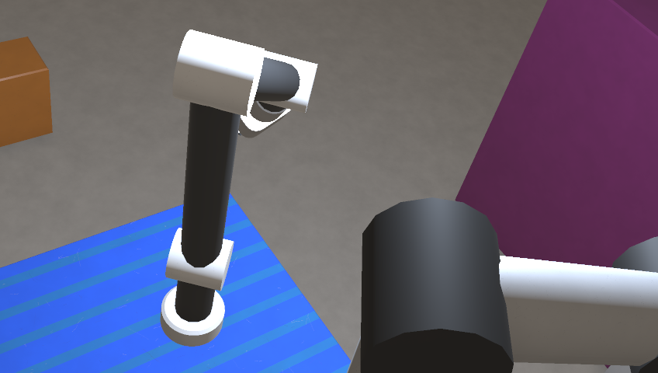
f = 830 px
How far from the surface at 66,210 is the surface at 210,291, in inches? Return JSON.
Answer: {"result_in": 47.1}
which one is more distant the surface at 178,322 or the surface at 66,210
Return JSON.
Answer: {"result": "surface at 66,210"}
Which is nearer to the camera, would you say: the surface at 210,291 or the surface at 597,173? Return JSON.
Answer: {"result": "surface at 210,291"}
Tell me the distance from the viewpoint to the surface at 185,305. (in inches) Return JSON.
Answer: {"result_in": 42.1}
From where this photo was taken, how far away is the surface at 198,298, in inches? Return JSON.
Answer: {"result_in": 41.4}
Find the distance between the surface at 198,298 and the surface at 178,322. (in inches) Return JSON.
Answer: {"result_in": 2.3}
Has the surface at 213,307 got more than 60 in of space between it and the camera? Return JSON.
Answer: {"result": false}
